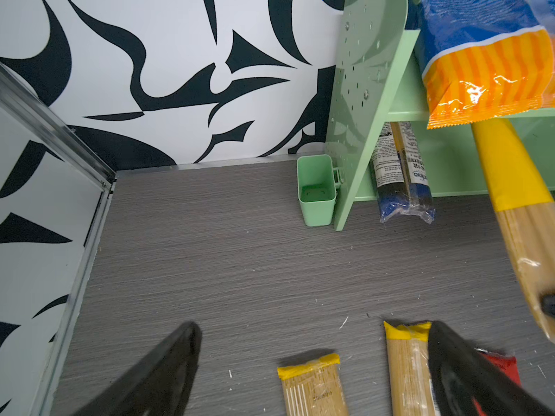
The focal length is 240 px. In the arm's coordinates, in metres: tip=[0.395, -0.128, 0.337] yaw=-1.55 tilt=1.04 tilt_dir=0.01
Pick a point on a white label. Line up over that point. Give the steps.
White label: at (385, 154)
Going straight down, the gripper lands at: (303, 359)
Offset right in the picture ~ 0.124 m
Offset up in the picture ~ 0.249 m
Picture right, in the arm's axes = (cos(yaw), sin(yaw)) = (cos(-1.55), sin(-1.55)) = (0.021, -1.000)
Picture up, in the arm's axes = (-sin(yaw), cos(yaw)) = (1.000, 0.021)
Move = offset right * picture right + offset up * picture up = 0.124 * (0.021, -1.000) + 0.249 * (1.000, 0.021) = (0.252, -0.119) m
Target = tip + move = (0.395, -0.128) + (0.252, -0.119) = (0.647, -0.247) m
Distance to move = sqrt(0.252**2 + (-0.119)**2) = 0.279 m
Lined up already (within 0.02 m)? 0.279 >= 0.02, so no
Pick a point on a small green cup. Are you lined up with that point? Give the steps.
Small green cup: at (319, 169)
Going straight down, the gripper lands at: (303, 359)
Offset right in the picture ~ 0.027 m
Offset up in the picture ~ 0.275 m
Picture right, in the arm's axes = (cos(yaw), sin(yaw)) = (cos(-1.55), sin(-1.55)) = (0.021, -1.000)
Picture up, in the arm's axes = (-sin(yaw), cos(yaw)) = (1.000, 0.021)
Move = offset right * picture right + offset up * picture up = 0.027 * (0.021, -1.000) + 0.275 * (1.000, 0.021) = (0.276, -0.021) m
Target = tip + move = (0.395, -0.128) + (0.276, -0.021) = (0.671, -0.149) m
Distance to move = sqrt(0.276**2 + (-0.021)**2) = 0.277 m
Lined up (within 0.02 m)? 0.277 >= 0.02, so no
